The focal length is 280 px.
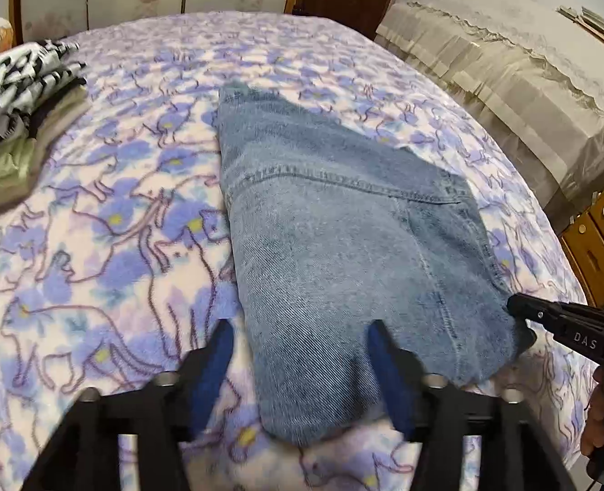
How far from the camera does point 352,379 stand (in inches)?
5.38

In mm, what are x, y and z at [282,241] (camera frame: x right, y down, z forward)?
(-12, -2, 176)

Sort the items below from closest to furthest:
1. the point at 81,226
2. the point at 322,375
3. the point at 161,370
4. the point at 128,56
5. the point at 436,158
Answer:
the point at 322,375, the point at 161,370, the point at 81,226, the point at 436,158, the point at 128,56

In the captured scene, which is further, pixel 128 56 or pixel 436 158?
pixel 128 56

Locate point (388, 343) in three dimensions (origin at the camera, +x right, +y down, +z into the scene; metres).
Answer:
(0.033, 0.037, 0.099)

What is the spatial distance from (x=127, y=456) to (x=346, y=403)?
14.7 centimetres

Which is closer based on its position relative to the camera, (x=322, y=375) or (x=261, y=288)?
(x=322, y=375)

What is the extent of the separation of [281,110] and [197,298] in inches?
8.41

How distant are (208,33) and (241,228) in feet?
2.675

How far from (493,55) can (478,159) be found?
0.896 m

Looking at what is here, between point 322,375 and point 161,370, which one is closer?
point 322,375

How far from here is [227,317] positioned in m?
0.192

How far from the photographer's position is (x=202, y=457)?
13.0cm

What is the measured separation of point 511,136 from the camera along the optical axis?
0.802m

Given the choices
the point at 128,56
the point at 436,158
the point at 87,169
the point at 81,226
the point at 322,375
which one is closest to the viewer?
the point at 322,375

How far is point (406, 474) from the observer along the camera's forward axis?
14.3 cm

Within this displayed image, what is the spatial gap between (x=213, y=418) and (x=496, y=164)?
0.587m

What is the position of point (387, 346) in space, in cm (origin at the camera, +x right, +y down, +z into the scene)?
(3.2, 3.8, 9.7)

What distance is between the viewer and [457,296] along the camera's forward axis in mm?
219

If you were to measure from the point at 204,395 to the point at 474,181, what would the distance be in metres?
0.442

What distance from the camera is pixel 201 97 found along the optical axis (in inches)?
13.84

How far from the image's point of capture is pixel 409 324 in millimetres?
171

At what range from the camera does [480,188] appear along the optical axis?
36.0 centimetres
